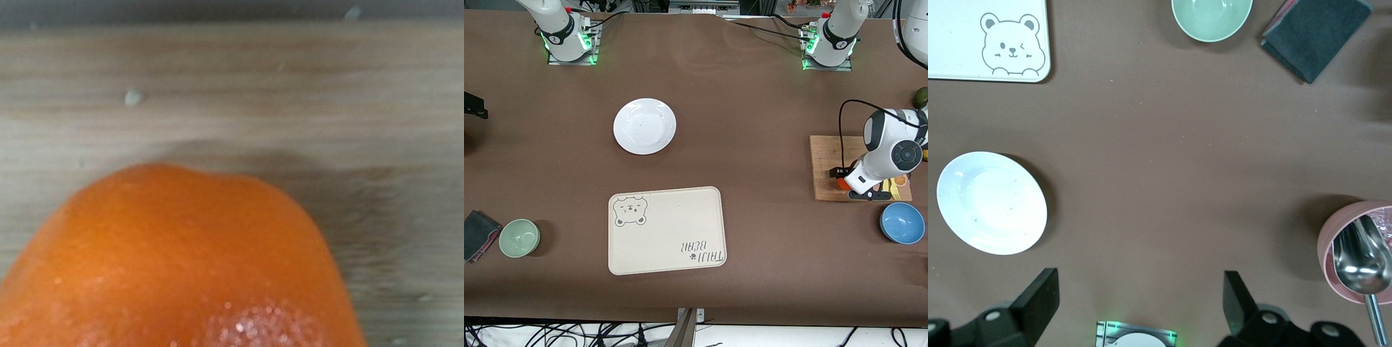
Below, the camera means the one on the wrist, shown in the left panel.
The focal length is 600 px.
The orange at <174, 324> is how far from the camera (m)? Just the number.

0.103

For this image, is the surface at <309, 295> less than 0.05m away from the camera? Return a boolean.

False

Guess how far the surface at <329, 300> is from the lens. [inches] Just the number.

4.5

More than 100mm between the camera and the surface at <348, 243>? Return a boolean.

True

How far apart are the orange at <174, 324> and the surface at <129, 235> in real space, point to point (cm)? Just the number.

1.8

